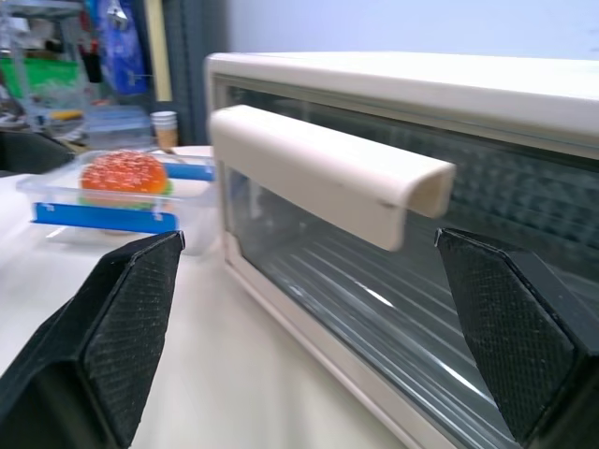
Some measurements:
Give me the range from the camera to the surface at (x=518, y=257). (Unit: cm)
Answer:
7.2 centimetres.
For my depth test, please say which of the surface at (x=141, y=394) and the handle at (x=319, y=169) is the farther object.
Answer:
The handle at (x=319, y=169).
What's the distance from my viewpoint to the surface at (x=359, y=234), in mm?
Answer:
134 millimetres.
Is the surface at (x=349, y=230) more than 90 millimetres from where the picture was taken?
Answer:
Yes.
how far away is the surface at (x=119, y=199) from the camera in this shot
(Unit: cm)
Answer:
34.9 centimetres.
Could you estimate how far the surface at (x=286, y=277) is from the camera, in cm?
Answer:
28.3 centimetres.
